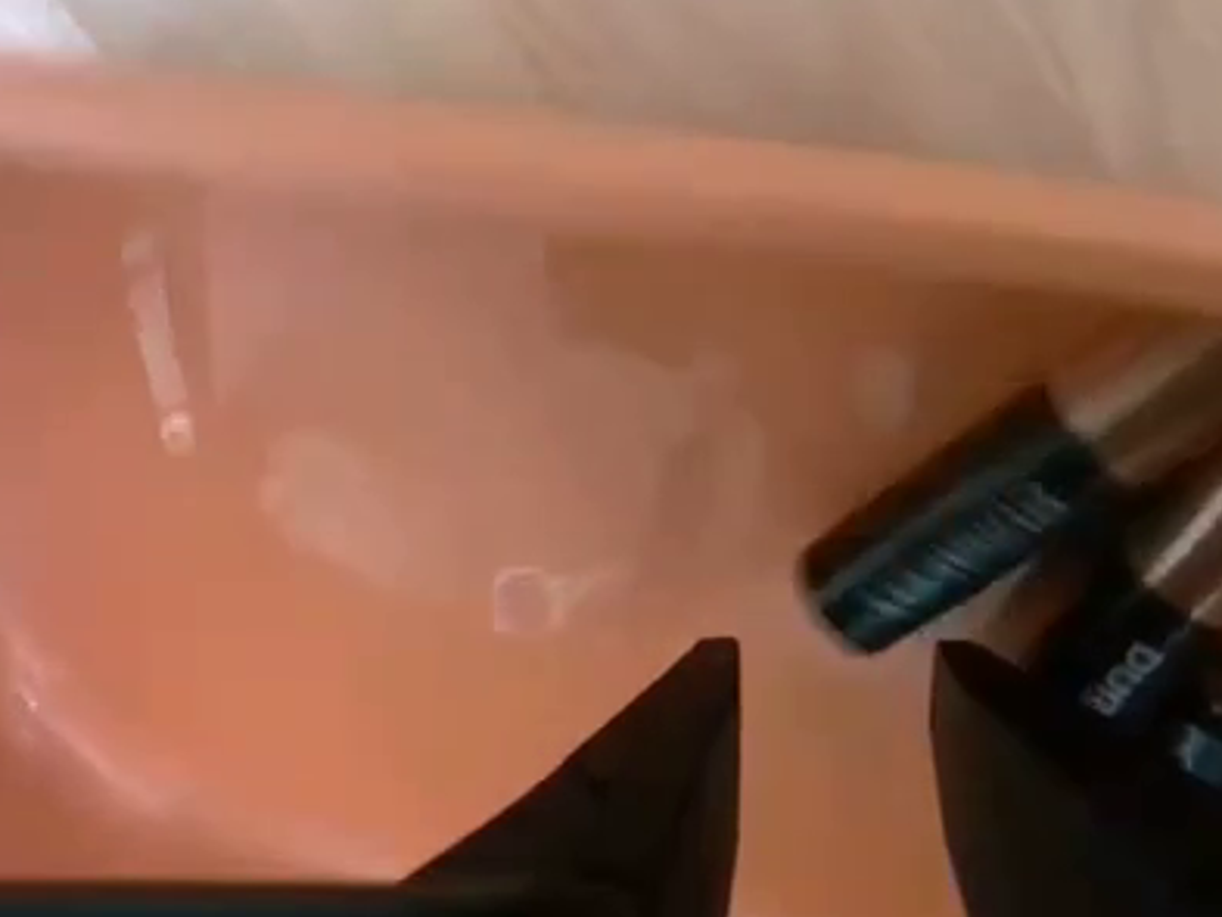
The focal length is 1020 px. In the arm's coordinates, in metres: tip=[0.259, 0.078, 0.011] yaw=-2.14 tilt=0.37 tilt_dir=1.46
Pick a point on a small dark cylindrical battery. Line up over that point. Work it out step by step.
Small dark cylindrical battery: at (1024, 483)
Spot straight below the gripper: (858, 637)
Offset right in the image ≈ 0.015 m
Offset up in the image ≈ 0.021 m
Image right, in the arm's axes = (cos(yaw), sin(yaw)) = (cos(-2.14), sin(-2.14)) = (-0.539, -0.842)
Image up, in the arm's axes = (-sin(yaw), cos(yaw)) = (0.842, -0.539)
Move = offset right * image right + offset up * image up = 0.015 * (-0.539, -0.842) + 0.021 * (0.842, -0.539) = (0.010, -0.024) m
Goal = tip + move = (0.259, 0.078) + (0.010, -0.024) = (0.269, 0.054) m
Distance to move = sqrt(0.010^2 + (-0.024)^2) = 0.026 m
Lined up before moving (within 0.02 m)? 0.026 >= 0.02, so no
